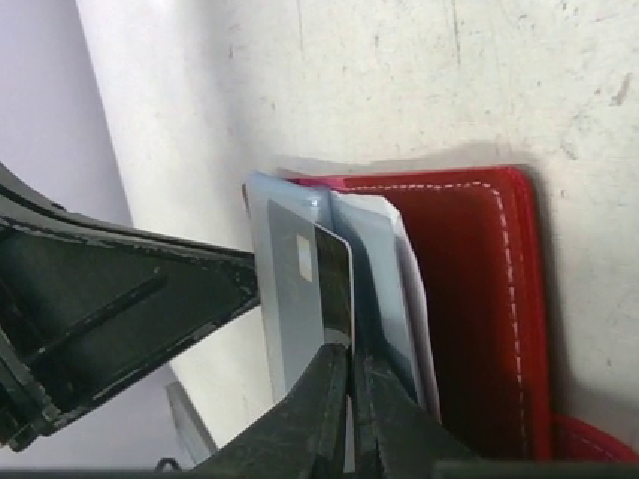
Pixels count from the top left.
> Distance of the spot at (415, 85) from camera < 30 cm? Return JSON.
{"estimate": true}
> What distance is there between the spot at (620, 181) and the spot at (526, 129), in cm? Return JSON.
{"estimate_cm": 1.9}
> Estimate how far from the lens the spot at (215, 281) is. Measure in cm. Return JSON.
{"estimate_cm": 21.5}
> Could you estimate how far the spot at (72, 114) is from the camera, in cm? Return JSON.
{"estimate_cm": 70.4}
> So how far away from us is the spot at (526, 129) in this picture, in cm? Return JSON.
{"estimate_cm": 9.8}
